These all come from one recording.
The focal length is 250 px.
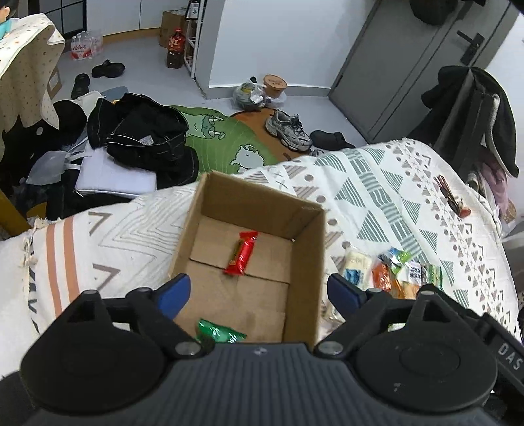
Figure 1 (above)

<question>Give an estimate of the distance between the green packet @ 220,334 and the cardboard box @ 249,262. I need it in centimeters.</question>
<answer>Roughly 11.5 cm.</answer>
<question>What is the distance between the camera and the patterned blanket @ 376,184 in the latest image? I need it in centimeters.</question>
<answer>Its depth is about 48.0 cm.</answer>
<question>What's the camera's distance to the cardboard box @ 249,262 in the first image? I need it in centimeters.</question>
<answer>Roughly 32.4 cm.</answer>
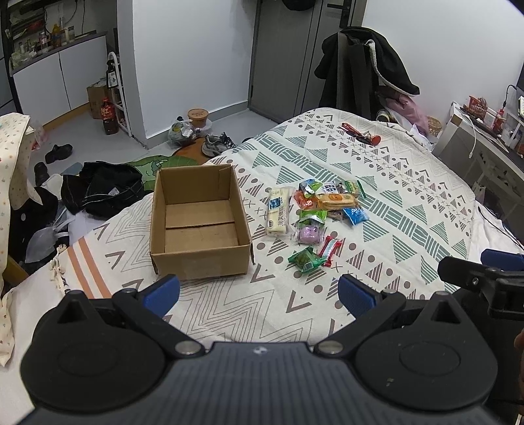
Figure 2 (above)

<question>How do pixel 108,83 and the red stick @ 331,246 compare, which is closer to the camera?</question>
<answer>The red stick @ 331,246 is closer.</answer>
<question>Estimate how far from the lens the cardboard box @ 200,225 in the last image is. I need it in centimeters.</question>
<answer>I'd say 47.6 cm.</answer>
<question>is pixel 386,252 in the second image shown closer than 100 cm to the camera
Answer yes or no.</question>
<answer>Yes</answer>
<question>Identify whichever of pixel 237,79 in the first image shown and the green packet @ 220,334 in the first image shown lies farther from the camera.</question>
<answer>That would be pixel 237,79 in the first image shown.</answer>
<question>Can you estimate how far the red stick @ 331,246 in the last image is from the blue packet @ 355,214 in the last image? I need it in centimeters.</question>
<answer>10.6 cm or so.</answer>
